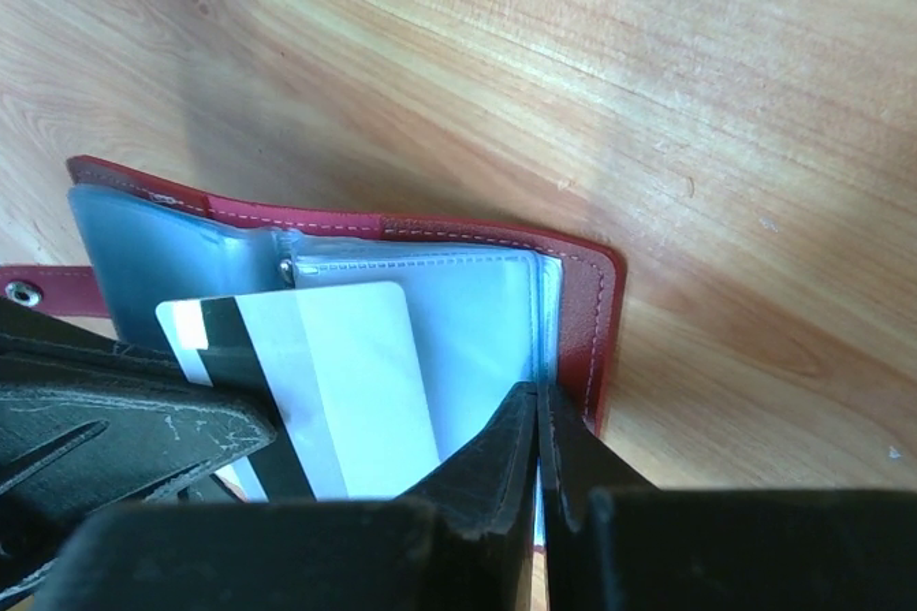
> The white credit card at (312, 347) — left of the gripper or not? Return a boolean.
True
